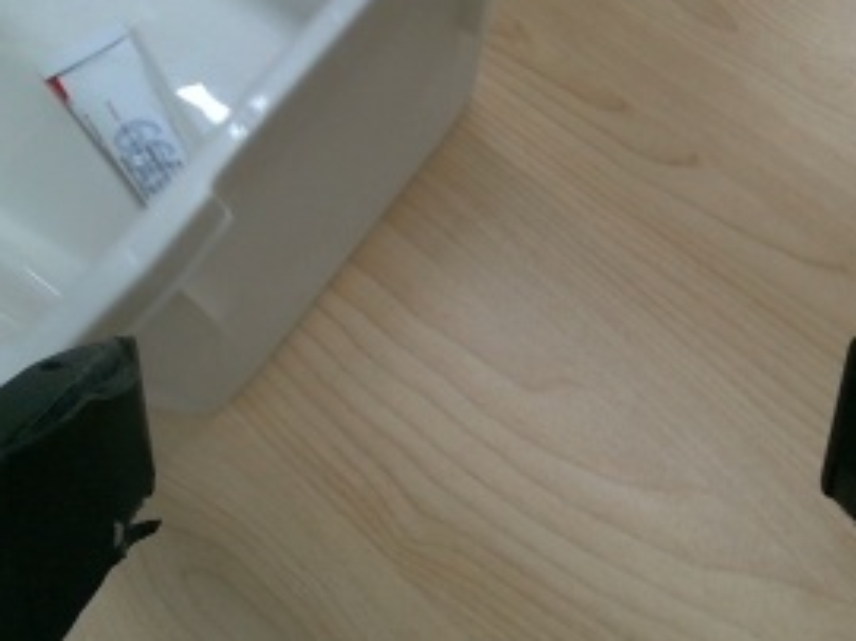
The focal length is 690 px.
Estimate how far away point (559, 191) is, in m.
0.248
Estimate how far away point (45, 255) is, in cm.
23.6
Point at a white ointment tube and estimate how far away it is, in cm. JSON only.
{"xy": [96, 77], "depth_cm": 25.0}
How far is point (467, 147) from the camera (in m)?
0.251
